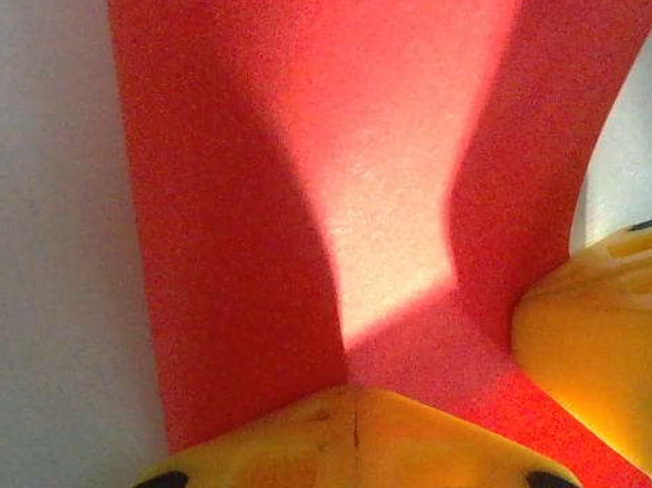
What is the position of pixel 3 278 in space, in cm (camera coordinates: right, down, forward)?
(-3.7, 0.4, 6.4)

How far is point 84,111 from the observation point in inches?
2.55

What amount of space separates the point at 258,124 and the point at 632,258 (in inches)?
3.30

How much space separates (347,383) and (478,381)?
3.5cm

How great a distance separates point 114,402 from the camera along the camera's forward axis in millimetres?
74

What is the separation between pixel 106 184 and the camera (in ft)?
0.22

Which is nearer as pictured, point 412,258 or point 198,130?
point 198,130

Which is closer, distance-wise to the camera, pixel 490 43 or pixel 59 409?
pixel 59 409

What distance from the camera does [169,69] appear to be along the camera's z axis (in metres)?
0.07

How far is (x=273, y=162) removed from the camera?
0.07 meters

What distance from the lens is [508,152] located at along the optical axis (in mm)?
105

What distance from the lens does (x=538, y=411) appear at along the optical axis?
0.417 ft

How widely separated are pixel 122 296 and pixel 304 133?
33mm

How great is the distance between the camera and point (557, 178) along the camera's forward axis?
116mm

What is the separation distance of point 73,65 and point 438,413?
0.07 m

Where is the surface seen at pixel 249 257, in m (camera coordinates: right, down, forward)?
(-0.011, 0.002, 0.076)

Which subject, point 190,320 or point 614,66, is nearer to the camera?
point 190,320

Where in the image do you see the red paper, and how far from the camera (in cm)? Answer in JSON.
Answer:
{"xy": [371, 91], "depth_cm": 8.2}
